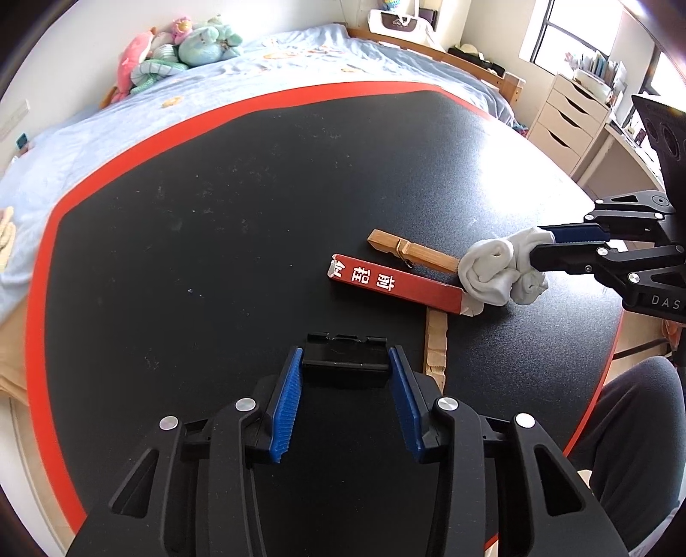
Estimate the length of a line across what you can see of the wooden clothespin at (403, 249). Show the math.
Actual size ≈ 6.0 cm
Edge pixels: (368, 237), (457, 269)
Size in the image = √((457 − 368)² + (269 − 237)²) = 95 px
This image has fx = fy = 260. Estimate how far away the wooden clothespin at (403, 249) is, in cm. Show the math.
Depth = focal length × actual size ÷ size in the image = 260 × 6.0 ÷ 95 = 16.4 cm
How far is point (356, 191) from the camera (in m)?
0.198
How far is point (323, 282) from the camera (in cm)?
15.7
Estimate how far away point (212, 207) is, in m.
0.180
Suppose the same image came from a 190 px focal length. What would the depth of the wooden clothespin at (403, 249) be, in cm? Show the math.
Depth = focal length × actual size ÷ size in the image = 190 × 6.0 ÷ 95 = 12.0 cm
